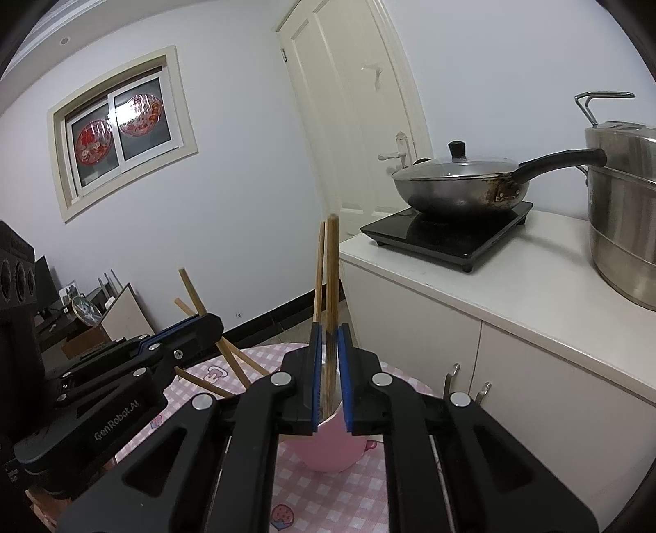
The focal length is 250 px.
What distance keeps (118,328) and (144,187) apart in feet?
2.707

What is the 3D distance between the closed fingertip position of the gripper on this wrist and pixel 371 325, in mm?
471

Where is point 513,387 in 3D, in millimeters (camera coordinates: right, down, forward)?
(261, 166, 251)

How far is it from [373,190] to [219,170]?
35.84 inches

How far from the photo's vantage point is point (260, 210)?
1.531 m

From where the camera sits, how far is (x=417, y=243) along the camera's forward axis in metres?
0.417

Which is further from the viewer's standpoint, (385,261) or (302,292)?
(302,292)

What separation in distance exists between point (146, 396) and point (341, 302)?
179.4 cm

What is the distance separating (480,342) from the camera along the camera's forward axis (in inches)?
11.62

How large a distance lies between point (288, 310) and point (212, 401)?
1755 mm

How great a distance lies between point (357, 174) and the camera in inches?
47.28

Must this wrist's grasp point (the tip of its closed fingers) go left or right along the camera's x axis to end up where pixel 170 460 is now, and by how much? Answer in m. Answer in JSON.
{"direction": "left", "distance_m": 0.045}

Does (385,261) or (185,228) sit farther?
(185,228)

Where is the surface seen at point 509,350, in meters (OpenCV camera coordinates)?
(0.234, 0.106, 0.250)

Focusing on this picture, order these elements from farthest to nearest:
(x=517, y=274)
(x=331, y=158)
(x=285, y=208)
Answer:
(x=285, y=208)
(x=331, y=158)
(x=517, y=274)

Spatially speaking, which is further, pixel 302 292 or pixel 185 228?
pixel 302 292

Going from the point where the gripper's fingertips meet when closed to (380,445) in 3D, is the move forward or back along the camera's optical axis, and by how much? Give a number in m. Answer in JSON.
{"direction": "forward", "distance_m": 0.090}

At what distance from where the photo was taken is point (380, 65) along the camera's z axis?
72.0cm

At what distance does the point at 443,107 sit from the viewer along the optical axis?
62.2 cm

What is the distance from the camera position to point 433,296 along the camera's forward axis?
356mm

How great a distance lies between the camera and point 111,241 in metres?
1.132

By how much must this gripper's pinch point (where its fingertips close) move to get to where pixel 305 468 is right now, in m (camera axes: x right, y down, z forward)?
(-0.023, 0.181, 0.082)

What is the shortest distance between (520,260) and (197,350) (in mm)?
459

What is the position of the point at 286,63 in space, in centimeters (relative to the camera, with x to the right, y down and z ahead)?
(-25.3, -131.1, 122.5)

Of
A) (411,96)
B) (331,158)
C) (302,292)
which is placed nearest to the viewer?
(411,96)

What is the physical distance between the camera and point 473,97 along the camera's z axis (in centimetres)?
51.5

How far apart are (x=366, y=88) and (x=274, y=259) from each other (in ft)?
3.845
